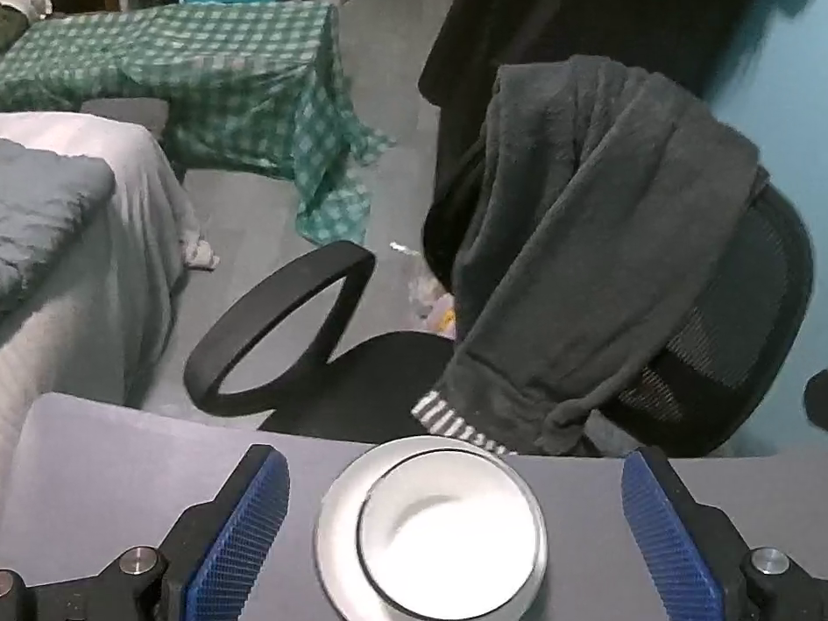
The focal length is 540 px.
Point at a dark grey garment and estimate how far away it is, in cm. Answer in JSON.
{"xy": [588, 227], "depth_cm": 54.4}
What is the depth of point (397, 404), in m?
0.69
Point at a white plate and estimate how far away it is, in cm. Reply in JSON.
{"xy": [340, 564], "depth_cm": 34.2}
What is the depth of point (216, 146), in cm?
140.8
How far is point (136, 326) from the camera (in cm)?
101.7
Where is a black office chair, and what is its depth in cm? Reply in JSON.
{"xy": [728, 332], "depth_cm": 52.0}
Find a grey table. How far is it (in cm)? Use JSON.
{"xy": [176, 490], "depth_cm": 38.0}
